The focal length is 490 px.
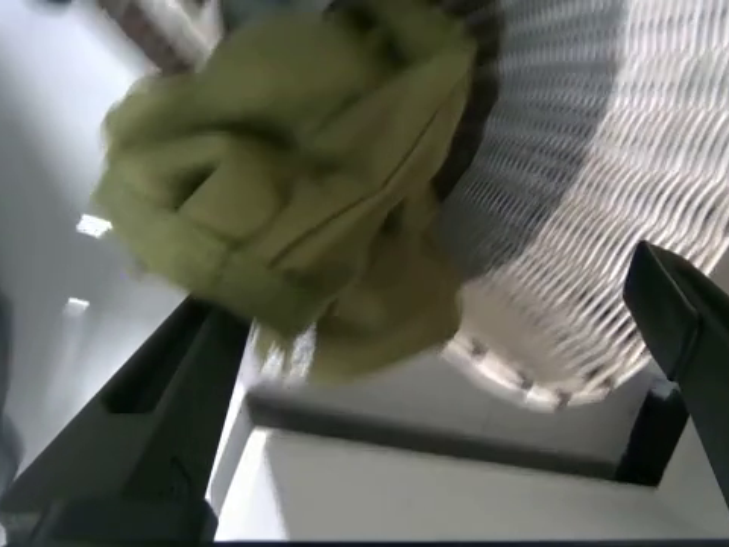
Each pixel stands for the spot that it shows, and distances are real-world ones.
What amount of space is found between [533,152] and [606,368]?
0.705 feet

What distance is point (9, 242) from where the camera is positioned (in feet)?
1.808

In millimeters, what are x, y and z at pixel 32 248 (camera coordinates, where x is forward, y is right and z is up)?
(560, -361, 28)

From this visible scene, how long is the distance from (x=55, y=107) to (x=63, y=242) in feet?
0.472

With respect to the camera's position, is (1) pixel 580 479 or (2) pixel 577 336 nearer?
(2) pixel 577 336

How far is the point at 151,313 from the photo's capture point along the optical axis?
0.619 m

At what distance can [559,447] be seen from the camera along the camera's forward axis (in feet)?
3.064

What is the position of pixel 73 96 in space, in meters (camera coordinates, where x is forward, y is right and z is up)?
(0.537, -0.305, 0.187)

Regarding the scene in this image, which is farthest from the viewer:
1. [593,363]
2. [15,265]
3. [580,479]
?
[580,479]

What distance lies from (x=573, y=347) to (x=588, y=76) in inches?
8.86

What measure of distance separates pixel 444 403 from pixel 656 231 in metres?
0.558

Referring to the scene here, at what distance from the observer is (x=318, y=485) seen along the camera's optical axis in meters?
0.579

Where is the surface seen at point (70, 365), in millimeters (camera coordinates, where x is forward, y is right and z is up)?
(606, -347, -109)

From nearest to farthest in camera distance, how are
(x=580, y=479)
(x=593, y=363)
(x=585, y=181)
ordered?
(x=593, y=363) → (x=585, y=181) → (x=580, y=479)

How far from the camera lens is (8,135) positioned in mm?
526

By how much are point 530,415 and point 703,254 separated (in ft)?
2.222

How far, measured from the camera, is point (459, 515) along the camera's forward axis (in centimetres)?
63.6

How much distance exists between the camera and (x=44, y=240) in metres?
0.561

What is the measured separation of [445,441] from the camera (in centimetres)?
82.7

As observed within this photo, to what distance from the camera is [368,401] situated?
754mm

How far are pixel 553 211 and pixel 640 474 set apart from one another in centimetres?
87.0

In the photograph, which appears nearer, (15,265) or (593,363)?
(593,363)

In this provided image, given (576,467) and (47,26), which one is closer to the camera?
(47,26)
